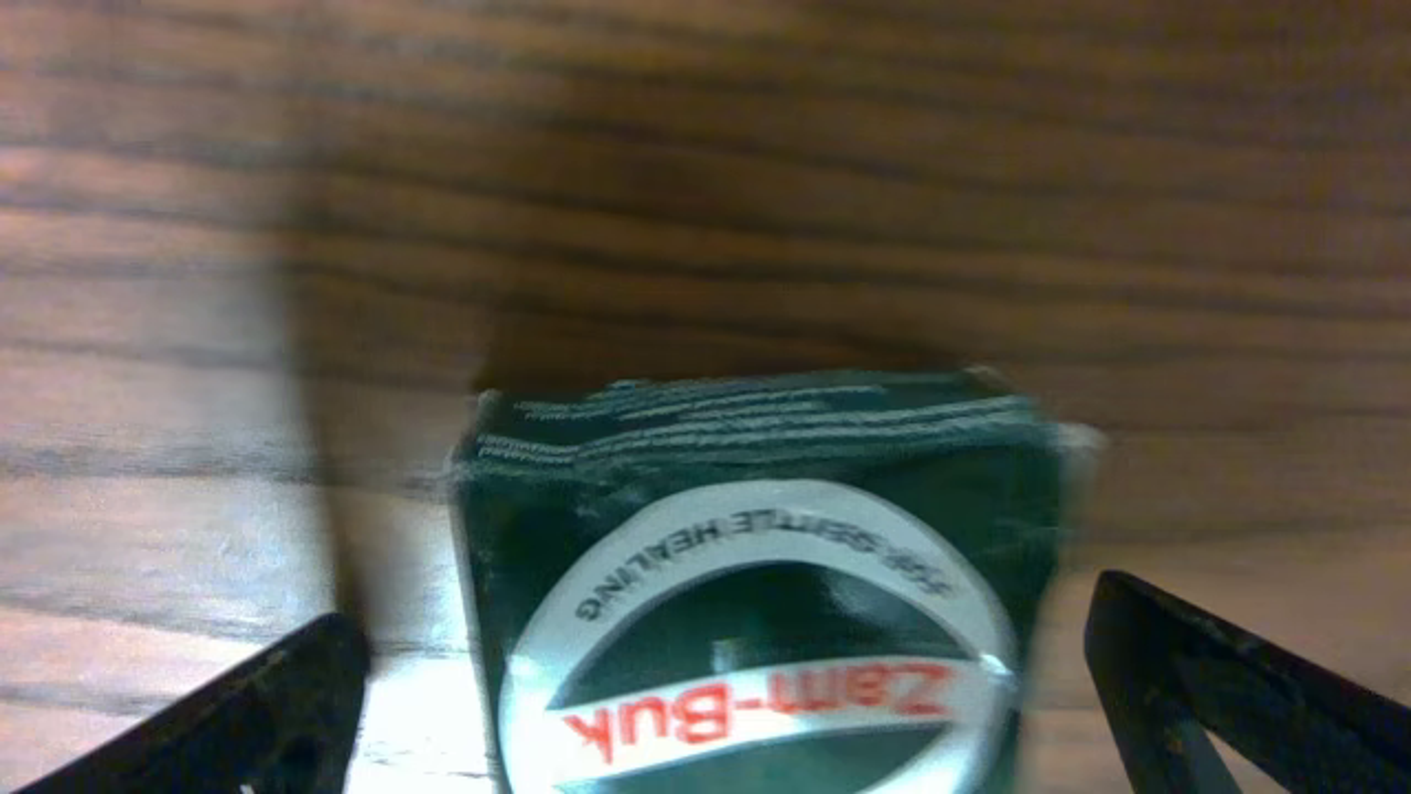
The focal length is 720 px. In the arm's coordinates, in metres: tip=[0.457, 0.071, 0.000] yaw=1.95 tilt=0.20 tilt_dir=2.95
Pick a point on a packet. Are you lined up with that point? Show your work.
Packet: at (761, 543)
Spot straight below the gripper: (697, 656)
Error right in the picture ≈ 0.006 m
Error up in the picture ≈ 0.025 m
Picture right, in the arm's axes = (cos(yaw), sin(yaw)) = (cos(1.95), sin(1.95)) = (-0.370, 0.929)
Picture up, in the arm's axes = (-sin(yaw), cos(yaw)) = (-0.929, -0.370)
Move = error right × picture right + error up × picture up = 0.006 × (-0.370, 0.929) + 0.025 × (-0.929, -0.370) = (-0.025, -0.004) m
Goal = tip + move = (0.457, 0.071) + (-0.025, -0.004) = (0.432, 0.067) m
Length of the move = √((-0.025)² + (-0.004)²) = 0.025 m
Lined up (within 0.02 m)? 0.025 ≥ 0.02, so no
